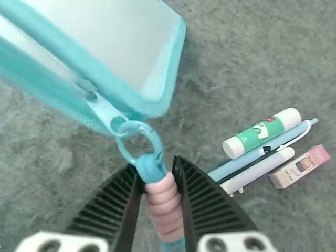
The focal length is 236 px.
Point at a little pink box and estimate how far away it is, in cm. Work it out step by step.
Location: (299, 166)
Opposite edges: (273, 183), (326, 150)
Apparent size = √((326 − 273)² + (183 − 150)²) = 62 px
Real size ≈ 6.5 cm
Distance from the camera = focal length × real size ÷ apparent size = 236 × 6.5 ÷ 62 = 24.7 cm
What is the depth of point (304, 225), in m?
0.22
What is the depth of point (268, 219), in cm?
22.2
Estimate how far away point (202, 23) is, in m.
0.28
